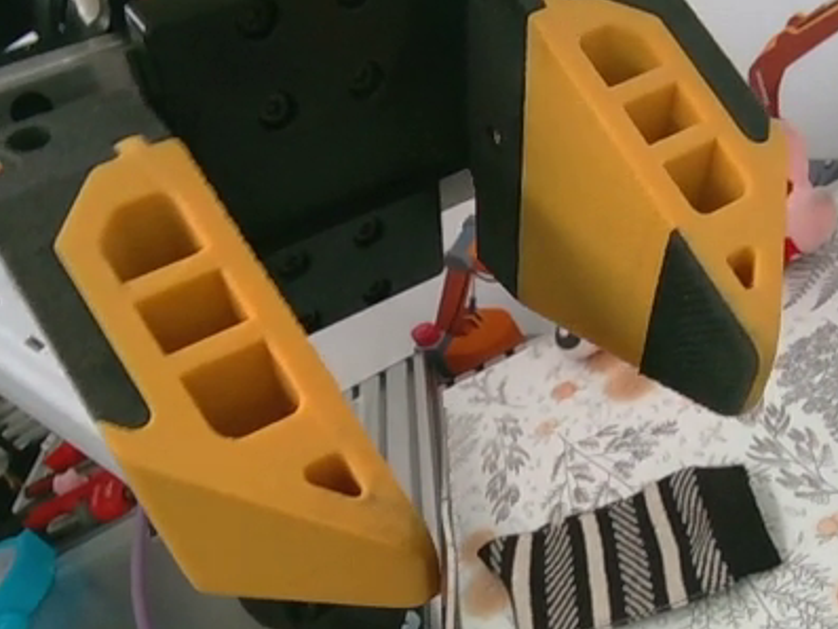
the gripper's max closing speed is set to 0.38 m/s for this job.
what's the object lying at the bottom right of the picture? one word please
sock
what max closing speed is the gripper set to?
the max closing speed is set to 0.38 m/s.
Figure out the length of the sock at pixel (x=636, y=551). Reply in plain English.
Roughly 14.6cm at its longest.
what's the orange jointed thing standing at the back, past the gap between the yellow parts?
a small orange robot arm
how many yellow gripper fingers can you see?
there are two yellow gripper fingers.
